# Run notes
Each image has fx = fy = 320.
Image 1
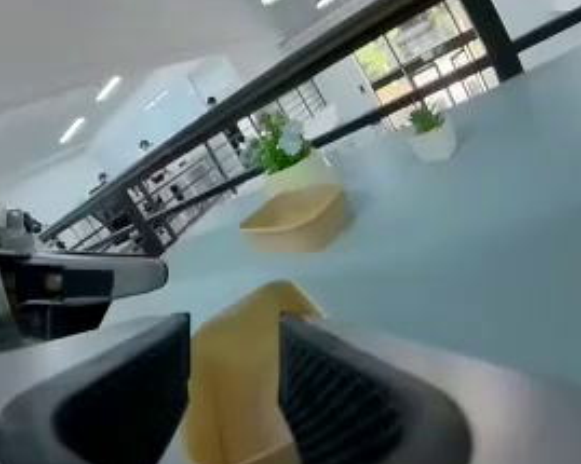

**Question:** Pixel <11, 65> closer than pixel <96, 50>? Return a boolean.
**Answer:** true

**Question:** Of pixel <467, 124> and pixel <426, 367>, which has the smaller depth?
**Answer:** pixel <426, 367>

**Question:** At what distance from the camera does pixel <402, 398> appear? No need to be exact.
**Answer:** about 8 cm

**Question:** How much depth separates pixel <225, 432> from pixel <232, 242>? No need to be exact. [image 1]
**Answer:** about 38 cm

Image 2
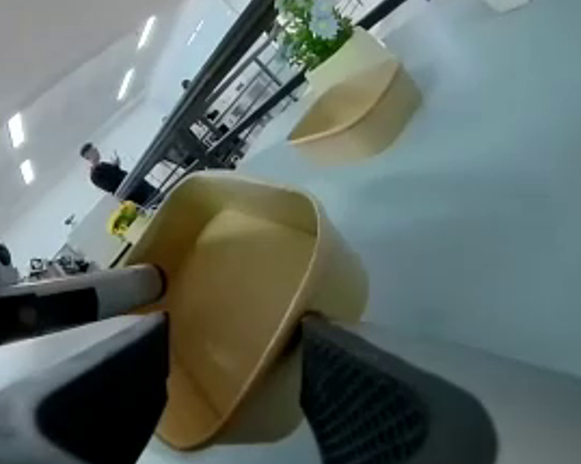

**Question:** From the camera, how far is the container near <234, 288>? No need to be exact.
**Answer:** about 16 cm

